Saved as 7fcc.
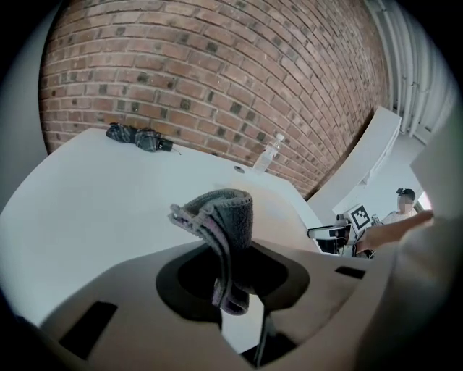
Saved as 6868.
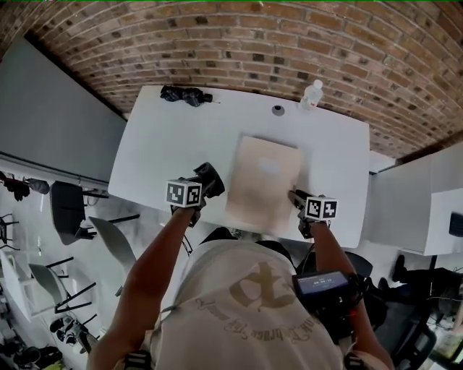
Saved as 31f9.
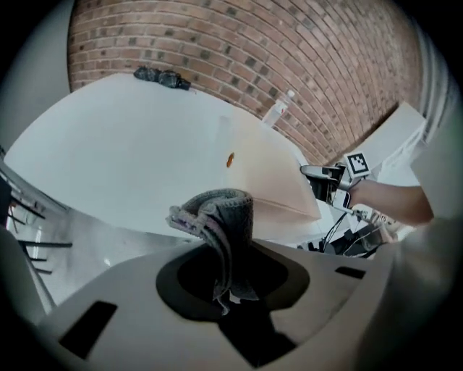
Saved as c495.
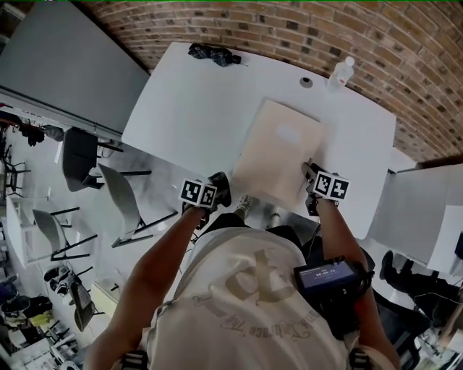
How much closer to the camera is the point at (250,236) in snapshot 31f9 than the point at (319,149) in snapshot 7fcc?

59.9 cm.

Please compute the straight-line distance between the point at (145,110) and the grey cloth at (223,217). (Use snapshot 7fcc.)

50.6 cm.

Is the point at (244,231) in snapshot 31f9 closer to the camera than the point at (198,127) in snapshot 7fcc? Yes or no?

Yes.

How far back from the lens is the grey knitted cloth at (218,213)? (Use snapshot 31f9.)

7.2 cm.

